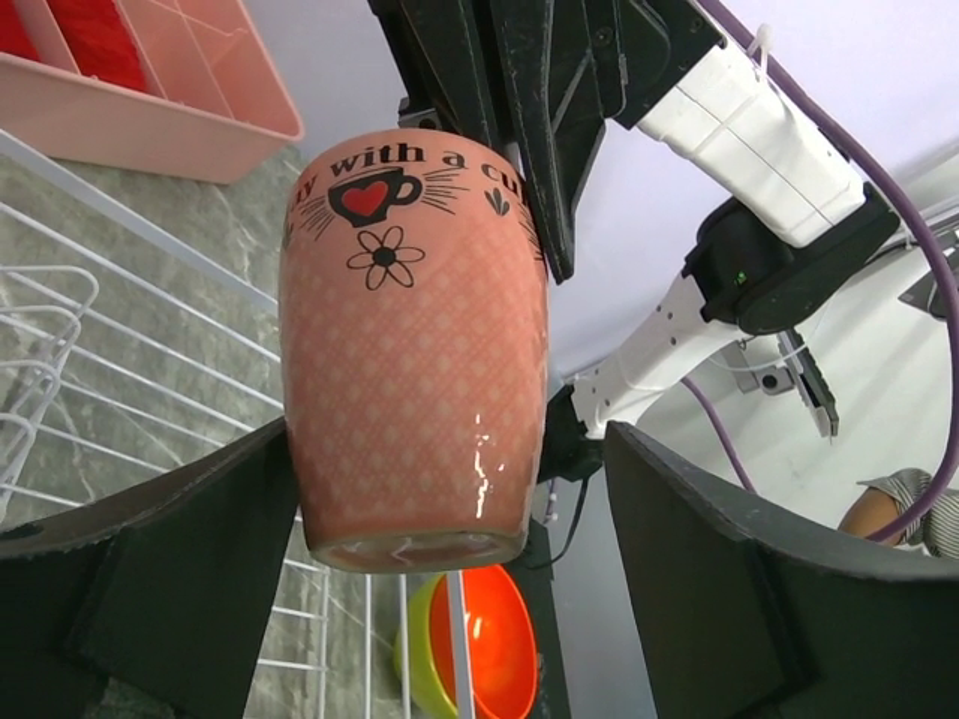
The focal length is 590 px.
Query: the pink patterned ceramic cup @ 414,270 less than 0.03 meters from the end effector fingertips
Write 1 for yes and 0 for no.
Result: 0
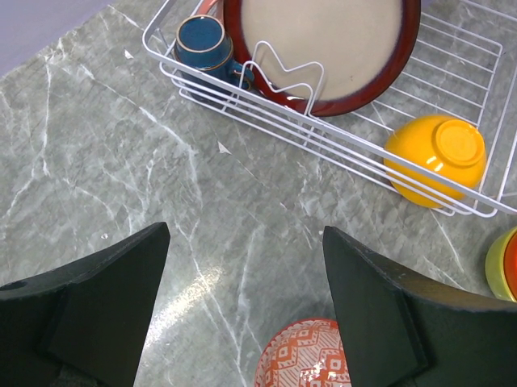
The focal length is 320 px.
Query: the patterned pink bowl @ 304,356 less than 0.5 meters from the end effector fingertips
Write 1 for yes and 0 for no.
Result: 1
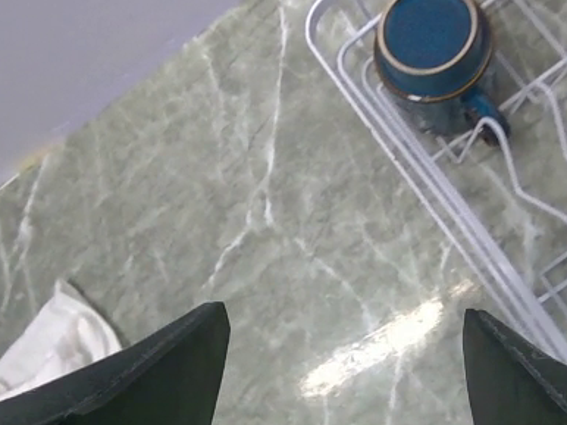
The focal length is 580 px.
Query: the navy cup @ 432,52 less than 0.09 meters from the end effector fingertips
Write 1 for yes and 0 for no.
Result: 0
